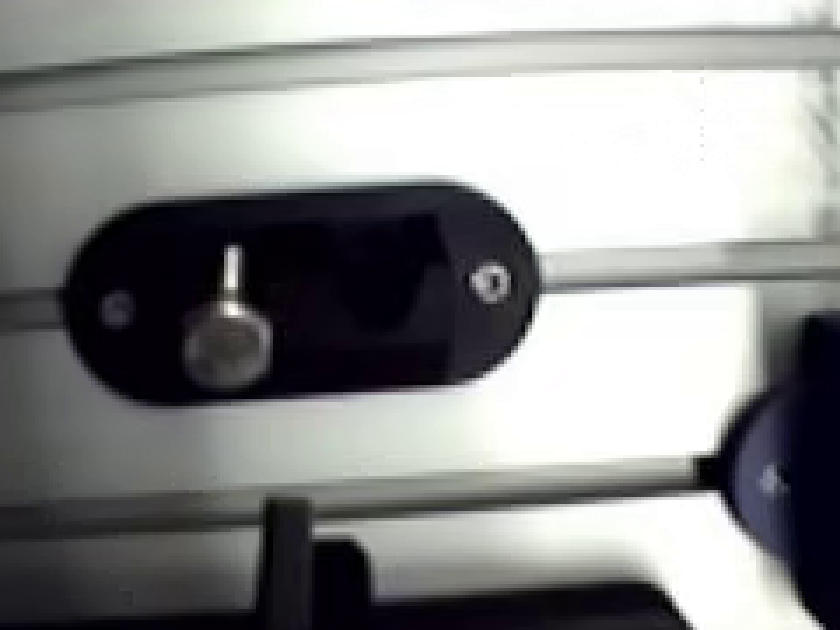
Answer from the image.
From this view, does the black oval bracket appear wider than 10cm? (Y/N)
N.
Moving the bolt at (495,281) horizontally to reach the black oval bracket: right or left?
Left.
